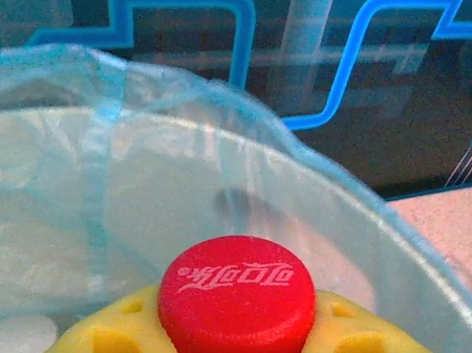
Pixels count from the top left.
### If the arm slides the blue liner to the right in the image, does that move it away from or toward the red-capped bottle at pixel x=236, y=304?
toward

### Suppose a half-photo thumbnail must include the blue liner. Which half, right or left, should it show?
left

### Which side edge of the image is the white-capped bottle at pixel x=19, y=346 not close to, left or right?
right

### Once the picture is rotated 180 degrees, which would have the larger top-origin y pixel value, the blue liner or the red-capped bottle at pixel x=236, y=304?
the blue liner

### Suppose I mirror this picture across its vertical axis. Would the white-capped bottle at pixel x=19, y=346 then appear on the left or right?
right

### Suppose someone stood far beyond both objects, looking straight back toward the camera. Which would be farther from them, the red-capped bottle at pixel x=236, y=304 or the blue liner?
the red-capped bottle

